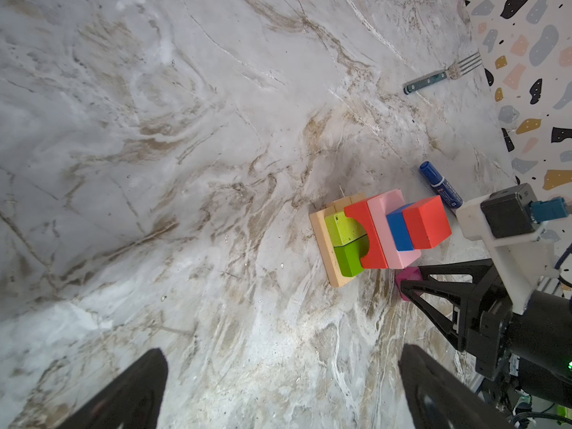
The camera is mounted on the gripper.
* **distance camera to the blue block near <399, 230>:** 19 cm
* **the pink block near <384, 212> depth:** 20 cm
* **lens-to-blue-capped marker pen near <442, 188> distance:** 36 cm
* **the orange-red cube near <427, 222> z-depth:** 18 cm
